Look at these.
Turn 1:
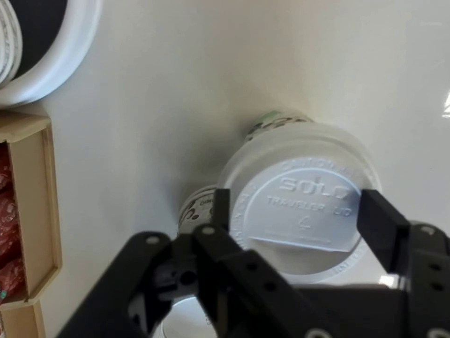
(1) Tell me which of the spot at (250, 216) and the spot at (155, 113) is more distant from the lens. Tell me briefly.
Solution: Looks like the spot at (155, 113).
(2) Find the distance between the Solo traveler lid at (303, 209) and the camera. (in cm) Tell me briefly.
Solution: 17.1 centimetres.
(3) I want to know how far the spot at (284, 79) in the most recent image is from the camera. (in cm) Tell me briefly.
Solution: 27.1 centimetres or so.
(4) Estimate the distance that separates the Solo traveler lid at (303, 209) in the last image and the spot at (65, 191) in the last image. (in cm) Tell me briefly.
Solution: Just about 25.2 centimetres.
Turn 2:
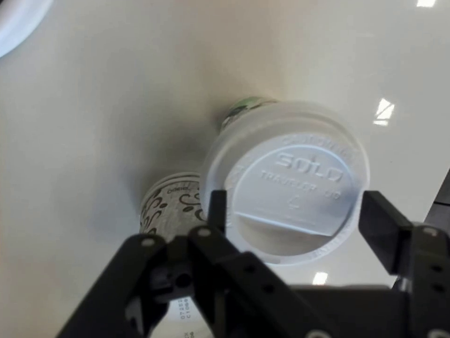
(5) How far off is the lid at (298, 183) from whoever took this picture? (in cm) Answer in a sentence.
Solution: It's 16.3 centimetres away.
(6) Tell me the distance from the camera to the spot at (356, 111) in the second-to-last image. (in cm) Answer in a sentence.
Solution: It's about 27.6 centimetres away.
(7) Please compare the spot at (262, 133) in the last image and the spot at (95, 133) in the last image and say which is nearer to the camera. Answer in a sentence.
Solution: The nearer one is the spot at (262, 133) in the last image.
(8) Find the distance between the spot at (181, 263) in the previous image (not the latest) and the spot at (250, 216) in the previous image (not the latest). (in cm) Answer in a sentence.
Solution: I get 6.4 centimetres.
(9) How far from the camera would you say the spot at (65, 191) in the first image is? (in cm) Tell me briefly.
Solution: 33.3 centimetres, roughly.
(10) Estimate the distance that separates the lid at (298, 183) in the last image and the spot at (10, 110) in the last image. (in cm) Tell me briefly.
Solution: 23.3 centimetres or so.
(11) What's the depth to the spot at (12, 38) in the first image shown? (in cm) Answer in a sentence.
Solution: I'd say 24.3 centimetres.
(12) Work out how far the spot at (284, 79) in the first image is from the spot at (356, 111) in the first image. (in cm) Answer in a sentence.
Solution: My estimate is 6.4 centimetres.
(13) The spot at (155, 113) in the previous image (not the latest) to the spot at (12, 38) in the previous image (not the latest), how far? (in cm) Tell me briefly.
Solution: Roughly 11.1 centimetres in a straight line.
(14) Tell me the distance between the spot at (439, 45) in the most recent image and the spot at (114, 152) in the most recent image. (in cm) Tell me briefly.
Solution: 27.4 centimetres
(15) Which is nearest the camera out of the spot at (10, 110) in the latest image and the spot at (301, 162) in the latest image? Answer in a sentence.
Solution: That's the spot at (301, 162) in the latest image.
